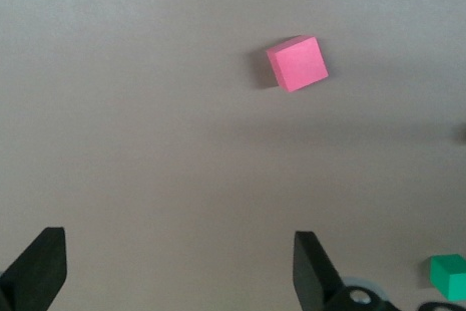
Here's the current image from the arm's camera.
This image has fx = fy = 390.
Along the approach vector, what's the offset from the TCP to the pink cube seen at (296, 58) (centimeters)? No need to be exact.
37 cm.

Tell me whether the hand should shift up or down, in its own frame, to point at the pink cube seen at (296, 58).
Up.

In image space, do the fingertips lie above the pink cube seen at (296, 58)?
No.

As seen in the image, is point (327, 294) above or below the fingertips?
Below.

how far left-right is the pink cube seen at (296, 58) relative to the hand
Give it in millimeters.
Right by 134 mm.

